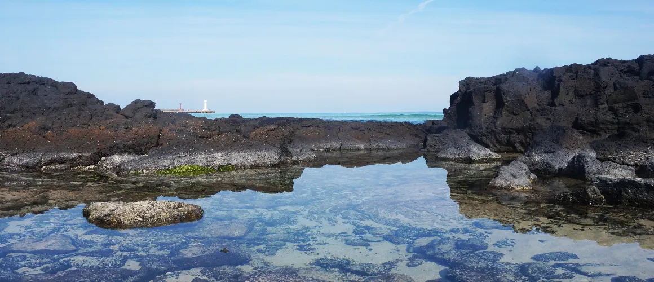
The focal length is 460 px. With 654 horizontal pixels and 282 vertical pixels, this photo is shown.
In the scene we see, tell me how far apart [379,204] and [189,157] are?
750 centimetres

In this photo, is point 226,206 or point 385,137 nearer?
point 226,206

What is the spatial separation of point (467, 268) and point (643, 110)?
40.8 ft

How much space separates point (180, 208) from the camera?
8.06 meters

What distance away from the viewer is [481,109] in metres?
20.8

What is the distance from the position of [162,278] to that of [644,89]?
16.6m

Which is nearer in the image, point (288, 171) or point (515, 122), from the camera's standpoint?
point (288, 171)

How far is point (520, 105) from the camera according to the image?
63.9ft

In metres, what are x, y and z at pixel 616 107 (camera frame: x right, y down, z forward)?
(9.84, -1.14, 15.77)

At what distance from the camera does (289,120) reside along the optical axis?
93.4ft

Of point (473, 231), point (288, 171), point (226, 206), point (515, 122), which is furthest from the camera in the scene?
point (515, 122)

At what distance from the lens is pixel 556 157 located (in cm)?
1356

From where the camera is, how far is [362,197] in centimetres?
1030

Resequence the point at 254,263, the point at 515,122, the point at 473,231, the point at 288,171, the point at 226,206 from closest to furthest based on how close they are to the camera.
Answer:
the point at 254,263
the point at 473,231
the point at 226,206
the point at 288,171
the point at 515,122

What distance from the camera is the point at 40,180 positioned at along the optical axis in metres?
12.2

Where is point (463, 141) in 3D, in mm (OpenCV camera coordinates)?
(5481, 34, 18594)

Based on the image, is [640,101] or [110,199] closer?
[110,199]

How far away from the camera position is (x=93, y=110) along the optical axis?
671 inches

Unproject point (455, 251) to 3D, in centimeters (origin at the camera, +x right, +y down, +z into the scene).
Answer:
(174, 149, 628)

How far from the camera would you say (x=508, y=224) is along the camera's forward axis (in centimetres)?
767

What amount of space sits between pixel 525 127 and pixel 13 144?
18.4 metres

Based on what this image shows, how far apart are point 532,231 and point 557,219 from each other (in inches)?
42.6

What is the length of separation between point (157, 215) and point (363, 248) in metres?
3.52
